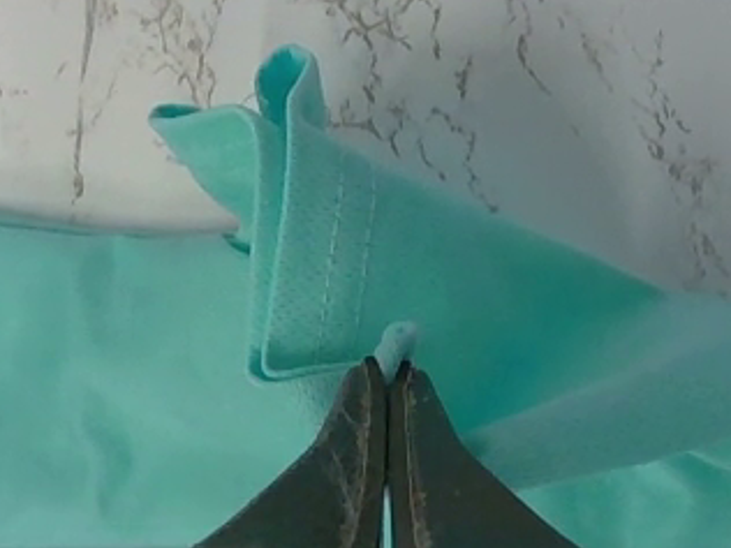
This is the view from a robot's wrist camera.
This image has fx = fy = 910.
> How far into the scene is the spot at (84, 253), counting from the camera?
~26.7 cm.
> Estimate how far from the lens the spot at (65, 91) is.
~27.1 cm.
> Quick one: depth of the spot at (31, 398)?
~28.2 cm.
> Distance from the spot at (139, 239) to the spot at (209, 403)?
~5.1 cm.
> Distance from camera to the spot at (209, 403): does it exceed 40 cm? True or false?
False.
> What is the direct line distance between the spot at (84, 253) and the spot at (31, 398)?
~5.1 cm.
